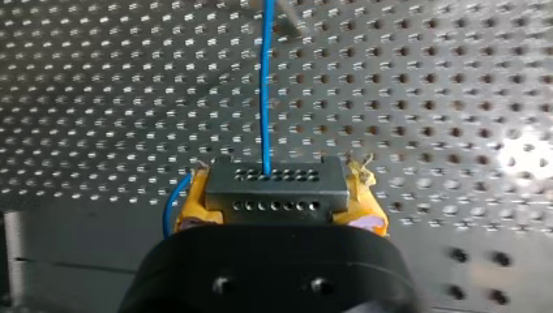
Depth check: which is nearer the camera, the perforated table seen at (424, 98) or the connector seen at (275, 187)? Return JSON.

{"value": "connector"}

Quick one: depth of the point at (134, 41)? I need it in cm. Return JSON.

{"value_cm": 36.0}

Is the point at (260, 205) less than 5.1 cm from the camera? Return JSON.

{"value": false}

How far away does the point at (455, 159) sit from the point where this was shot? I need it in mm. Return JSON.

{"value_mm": 314}

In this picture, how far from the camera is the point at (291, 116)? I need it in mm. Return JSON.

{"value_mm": 337}

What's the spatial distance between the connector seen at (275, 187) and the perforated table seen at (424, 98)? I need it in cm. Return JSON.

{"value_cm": 23.3}

